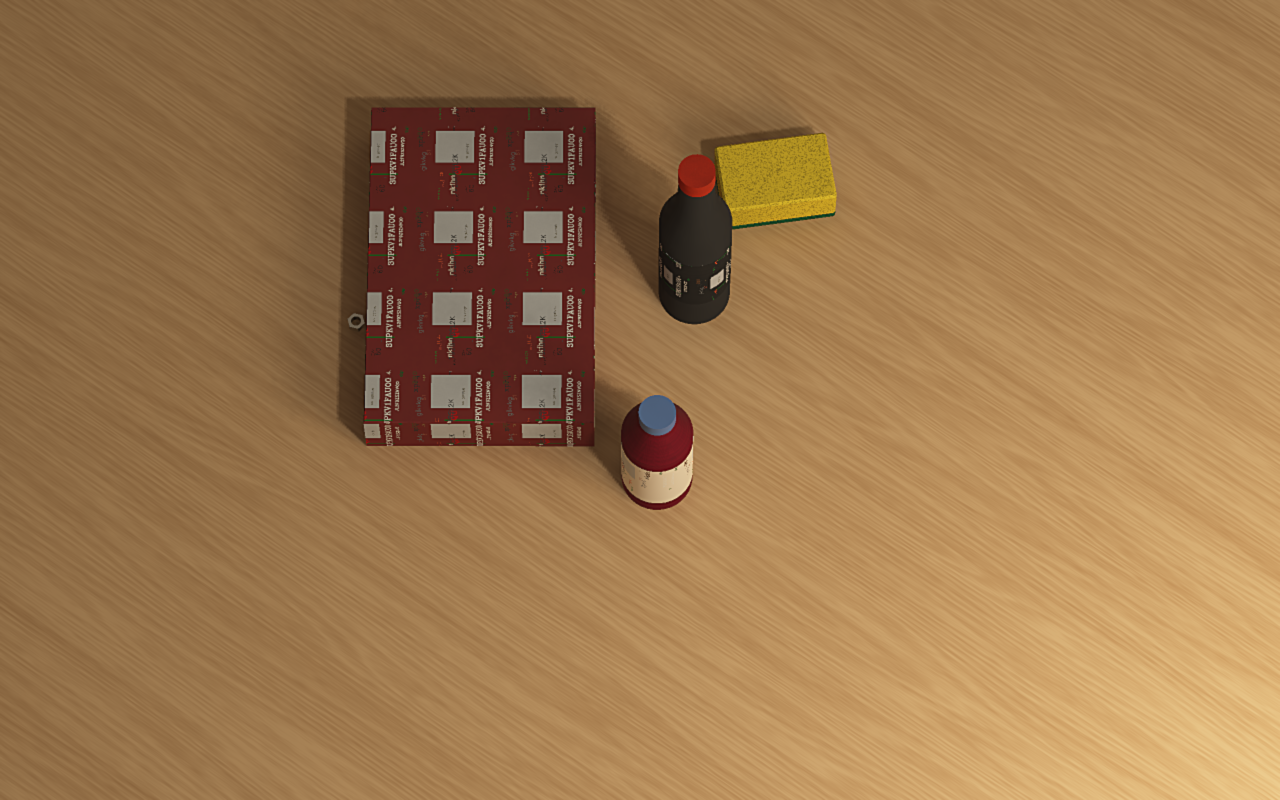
Q1. What's the 3D distance the sponge at 776,180 to the bottle at 695,246 (feet)? Digits only.
A1. 0.6

Q2. What distance is there between the box at 481,277 and the spot at 761,680 (feet)? Digits only.
A2. 1.4

Q3. What's the range from the camera to the box at 481,277 (feet)? Digits only.
A3. 13.7

Q4. How far does the camera sit from the sponge at 776,180 (feet)? Digits only.
A4. 13.9

